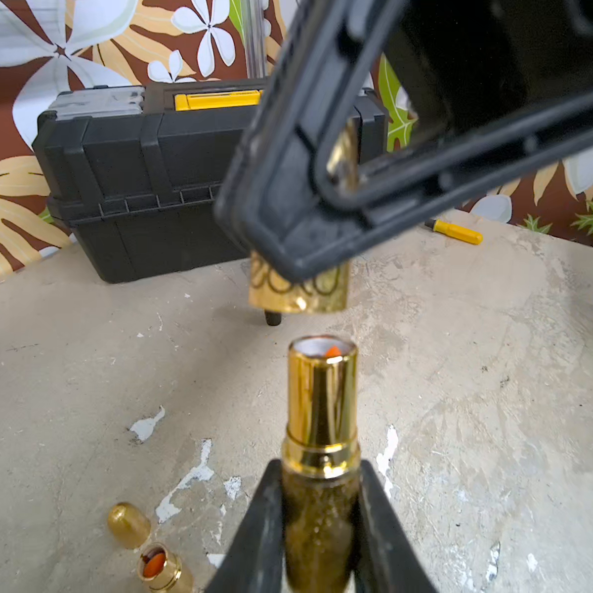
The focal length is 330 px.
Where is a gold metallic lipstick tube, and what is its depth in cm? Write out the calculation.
Position in the image: (320, 443)
Edges: (282, 464), (360, 464)
Span in the image = 360 - 282 = 78 px
True span ~ 1.8 cm
Distance = focal length * true span / span in the image = 330 * 1.8 / 78 = 7.6 cm
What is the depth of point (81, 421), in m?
0.299
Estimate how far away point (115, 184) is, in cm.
35.9
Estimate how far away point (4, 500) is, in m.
0.253
